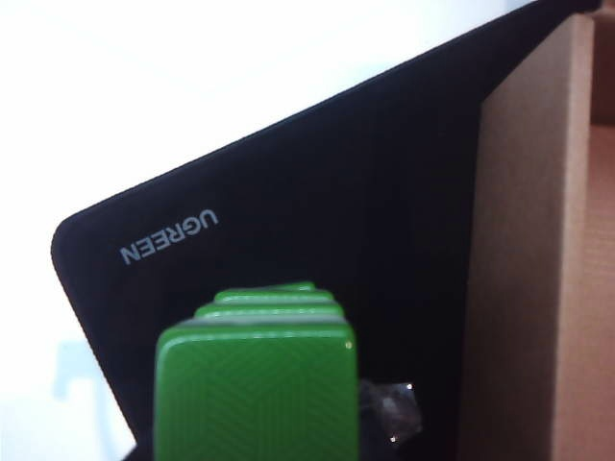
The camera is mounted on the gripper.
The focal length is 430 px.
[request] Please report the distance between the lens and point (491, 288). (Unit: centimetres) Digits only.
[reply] 13.9
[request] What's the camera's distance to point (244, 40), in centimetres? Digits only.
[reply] 16.9
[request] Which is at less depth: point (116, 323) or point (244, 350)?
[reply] point (244, 350)
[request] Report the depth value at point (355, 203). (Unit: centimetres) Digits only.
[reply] 16.4
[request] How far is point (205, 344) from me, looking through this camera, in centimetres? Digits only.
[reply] 6.9
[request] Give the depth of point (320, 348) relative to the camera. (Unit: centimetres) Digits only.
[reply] 7.1
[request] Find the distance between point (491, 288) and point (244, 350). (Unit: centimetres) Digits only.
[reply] 9.7
